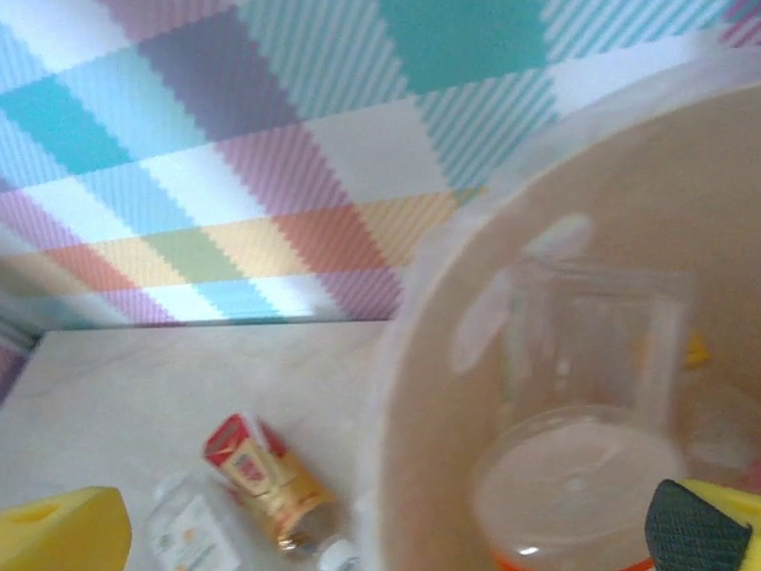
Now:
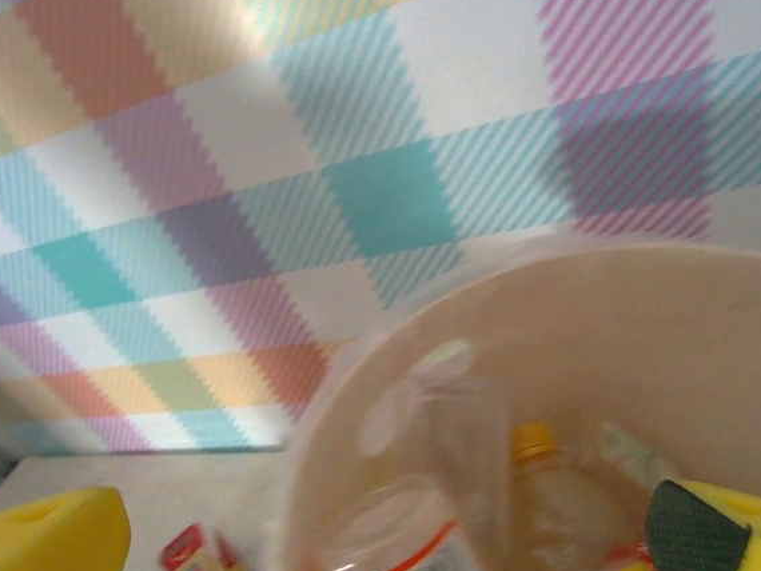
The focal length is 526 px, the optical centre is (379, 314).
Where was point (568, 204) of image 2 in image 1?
[720, 1]
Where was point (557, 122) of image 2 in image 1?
out of view
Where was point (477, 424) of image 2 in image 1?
[620, 339]
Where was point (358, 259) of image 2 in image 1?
[408, 97]
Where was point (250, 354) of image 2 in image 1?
[274, 220]
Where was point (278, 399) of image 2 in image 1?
[309, 268]
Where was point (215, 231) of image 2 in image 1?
[218, 66]
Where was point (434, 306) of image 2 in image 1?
[555, 169]
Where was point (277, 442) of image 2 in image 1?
[310, 312]
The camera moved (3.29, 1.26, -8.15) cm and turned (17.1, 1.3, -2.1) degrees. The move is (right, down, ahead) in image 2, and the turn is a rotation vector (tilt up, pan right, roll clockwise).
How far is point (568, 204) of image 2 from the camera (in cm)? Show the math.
Match in image 1: (720, 1)
Lens distortion: small
With the camera's turn undone = (720, 1) rotated by (-17.1, -1.3, 2.1) degrees = (674, 199)
Shift in x = 674 - 568 = 106 px
Pixels from centre = 674 - 379 = 295 px
Depth = (focal length × move right - pixels from centre × move ahead) / shift = (526 × 3.29 - 295 × (-8.15)) / 106 = (1730.54 - (-2404.25)) / 106 = 4134.79 / 106 = 39.0 cm
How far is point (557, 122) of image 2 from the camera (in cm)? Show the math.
Match in image 1: out of view, so can't triangulate
Depth ≈ 34.6 cm
